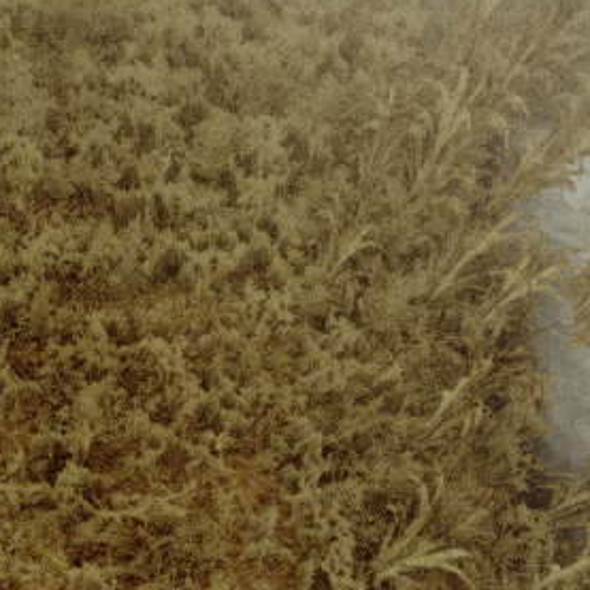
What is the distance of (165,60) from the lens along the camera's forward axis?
739cm

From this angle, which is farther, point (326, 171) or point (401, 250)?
point (326, 171)

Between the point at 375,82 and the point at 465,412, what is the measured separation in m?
4.62

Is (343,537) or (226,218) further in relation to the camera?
(226,218)

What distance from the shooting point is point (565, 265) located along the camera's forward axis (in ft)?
19.5

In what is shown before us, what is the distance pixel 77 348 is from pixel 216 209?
1951 mm

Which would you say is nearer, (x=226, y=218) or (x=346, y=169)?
(x=226, y=218)

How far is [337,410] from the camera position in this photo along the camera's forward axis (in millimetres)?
5763

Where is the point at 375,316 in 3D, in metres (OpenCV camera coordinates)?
(0.69, 0.23, 6.23)

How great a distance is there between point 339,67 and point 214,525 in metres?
5.53

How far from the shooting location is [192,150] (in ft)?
21.6

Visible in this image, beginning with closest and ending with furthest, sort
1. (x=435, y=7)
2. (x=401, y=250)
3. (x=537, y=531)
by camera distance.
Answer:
(x=537, y=531) < (x=401, y=250) < (x=435, y=7)

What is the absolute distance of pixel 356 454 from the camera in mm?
5276

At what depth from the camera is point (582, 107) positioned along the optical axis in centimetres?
725

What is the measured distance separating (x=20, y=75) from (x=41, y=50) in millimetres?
1159

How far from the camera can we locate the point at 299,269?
639 cm

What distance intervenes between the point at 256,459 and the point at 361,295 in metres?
1.89

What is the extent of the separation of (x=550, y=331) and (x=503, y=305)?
1023mm

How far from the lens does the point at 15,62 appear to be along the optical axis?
6.80 m

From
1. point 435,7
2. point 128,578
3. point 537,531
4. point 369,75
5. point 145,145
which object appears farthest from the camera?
point 435,7

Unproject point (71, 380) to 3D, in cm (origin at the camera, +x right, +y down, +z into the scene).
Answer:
(-172, 67, 501)

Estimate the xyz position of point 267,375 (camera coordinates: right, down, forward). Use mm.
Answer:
(-243, 668, 5393)

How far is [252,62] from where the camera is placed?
7.82m
